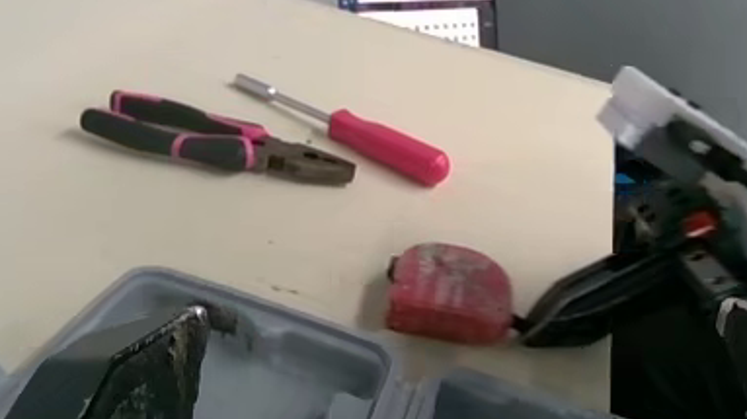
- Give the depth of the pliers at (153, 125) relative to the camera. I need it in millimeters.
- I'd say 433 millimeters.
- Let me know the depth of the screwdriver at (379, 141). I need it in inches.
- It's 17.8 inches away.
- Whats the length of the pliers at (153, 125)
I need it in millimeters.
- Probably 145 millimeters.
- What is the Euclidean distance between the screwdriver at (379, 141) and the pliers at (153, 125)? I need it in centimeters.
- 12.9 centimeters
